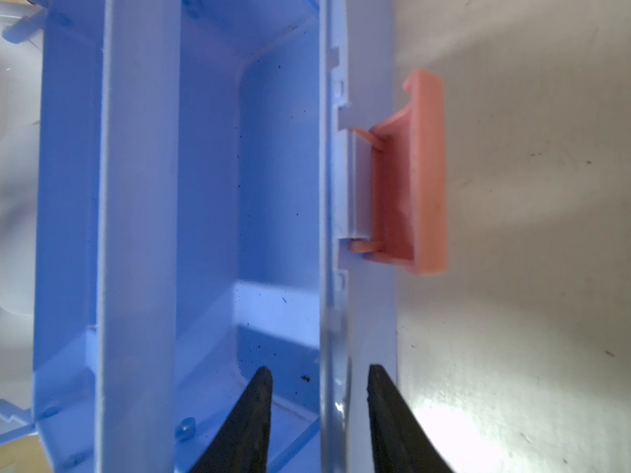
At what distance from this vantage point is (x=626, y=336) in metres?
0.094

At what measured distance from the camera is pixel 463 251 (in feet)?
0.410

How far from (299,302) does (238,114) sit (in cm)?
13.9

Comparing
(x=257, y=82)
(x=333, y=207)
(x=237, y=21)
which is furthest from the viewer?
(x=257, y=82)

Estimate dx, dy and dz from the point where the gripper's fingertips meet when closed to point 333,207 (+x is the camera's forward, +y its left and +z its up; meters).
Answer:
(-0.007, -0.006, 0.057)

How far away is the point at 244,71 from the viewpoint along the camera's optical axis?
19.9 cm

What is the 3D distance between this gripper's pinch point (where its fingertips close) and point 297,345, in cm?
8.5

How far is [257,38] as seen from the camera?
18.0cm

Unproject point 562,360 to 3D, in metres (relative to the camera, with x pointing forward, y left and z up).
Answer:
(0.104, -0.098, -0.046)

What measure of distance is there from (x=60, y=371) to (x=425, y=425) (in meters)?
0.247

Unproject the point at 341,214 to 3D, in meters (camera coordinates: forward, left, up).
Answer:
(0.088, -0.009, 0.007)

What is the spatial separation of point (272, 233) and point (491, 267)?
0.130 m

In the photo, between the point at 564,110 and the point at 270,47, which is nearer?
the point at 564,110

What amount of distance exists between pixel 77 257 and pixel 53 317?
4.1 centimetres

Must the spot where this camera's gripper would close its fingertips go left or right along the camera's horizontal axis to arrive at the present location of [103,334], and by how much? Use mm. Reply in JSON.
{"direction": "left", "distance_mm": 66}

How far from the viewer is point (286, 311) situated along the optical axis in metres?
0.183

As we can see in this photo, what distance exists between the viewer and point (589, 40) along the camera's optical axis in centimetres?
9.8

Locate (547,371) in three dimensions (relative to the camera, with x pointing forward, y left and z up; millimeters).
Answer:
(107, -94, -52)

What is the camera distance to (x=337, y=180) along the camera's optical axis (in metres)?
0.088

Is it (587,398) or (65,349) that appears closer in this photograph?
(587,398)

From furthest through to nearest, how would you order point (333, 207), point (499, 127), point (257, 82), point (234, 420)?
point (257, 82) > point (499, 127) > point (333, 207) > point (234, 420)

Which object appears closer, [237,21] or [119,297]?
[119,297]

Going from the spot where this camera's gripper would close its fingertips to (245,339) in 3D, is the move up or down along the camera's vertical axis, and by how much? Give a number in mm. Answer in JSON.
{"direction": "down", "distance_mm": 25}

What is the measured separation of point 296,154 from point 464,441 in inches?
6.70

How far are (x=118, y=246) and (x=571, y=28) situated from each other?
182 mm

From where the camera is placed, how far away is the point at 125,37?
0.280 feet

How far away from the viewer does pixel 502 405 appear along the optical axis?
116mm
